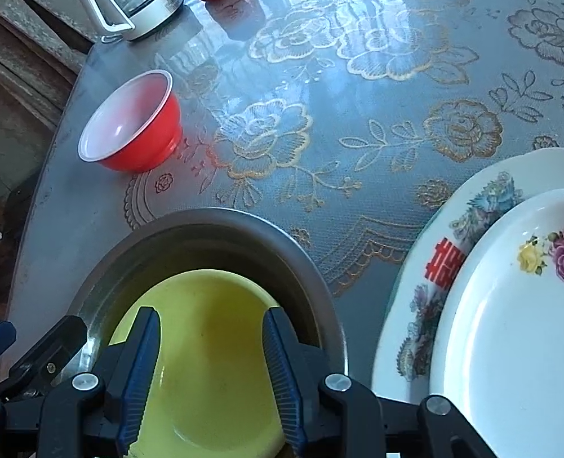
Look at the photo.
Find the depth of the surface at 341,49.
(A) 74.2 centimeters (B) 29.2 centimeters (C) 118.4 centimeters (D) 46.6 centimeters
(B) 29.2 centimeters
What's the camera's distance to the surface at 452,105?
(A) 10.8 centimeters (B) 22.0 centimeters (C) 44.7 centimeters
(B) 22.0 centimeters
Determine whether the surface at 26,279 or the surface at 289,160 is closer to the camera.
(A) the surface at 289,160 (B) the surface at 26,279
(A) the surface at 289,160
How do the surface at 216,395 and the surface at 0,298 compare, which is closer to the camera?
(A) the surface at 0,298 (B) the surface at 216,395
(B) the surface at 216,395
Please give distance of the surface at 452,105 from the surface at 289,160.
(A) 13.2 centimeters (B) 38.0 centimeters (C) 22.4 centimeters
(A) 13.2 centimeters
